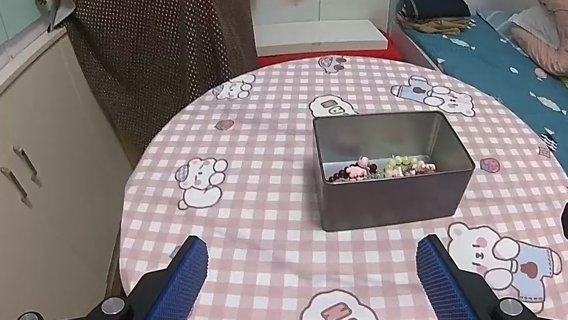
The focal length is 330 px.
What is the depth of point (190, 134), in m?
0.425
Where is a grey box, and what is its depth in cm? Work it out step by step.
Position in the image: (424, 134)
Endpoints: (390, 113), (399, 223)
Size in the image = sqrt((399 - 390)**2 + (223 - 113)**2) = 110 px
True size ~ 11.5 cm
Distance = focal length * true size / size in the image = 330 * 11.5 / 110 = 34.5 cm
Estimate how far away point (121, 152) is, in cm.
109.1
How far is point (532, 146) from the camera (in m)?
0.406
